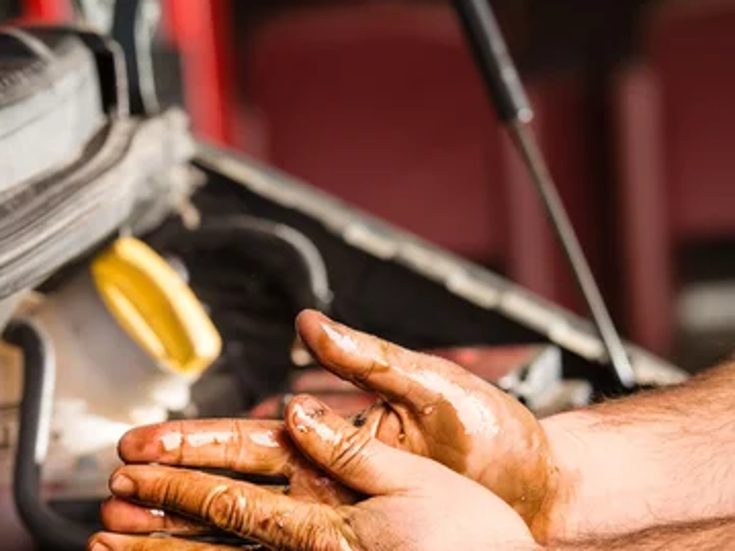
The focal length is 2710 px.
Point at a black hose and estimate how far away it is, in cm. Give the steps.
Pixel: (37, 443)
Edges: (23, 320), (50, 549)
Apparent size = sqrt((50 - 23)^2 + (549 - 320)^2) = 231 px
Actual size ≈ 12.0 cm
Distance = focal length * actual size / apparent size = 2710 * 12.0 / 231 = 140.8 cm
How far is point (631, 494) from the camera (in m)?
1.32
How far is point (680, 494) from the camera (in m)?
1.32
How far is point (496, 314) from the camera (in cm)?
163.6
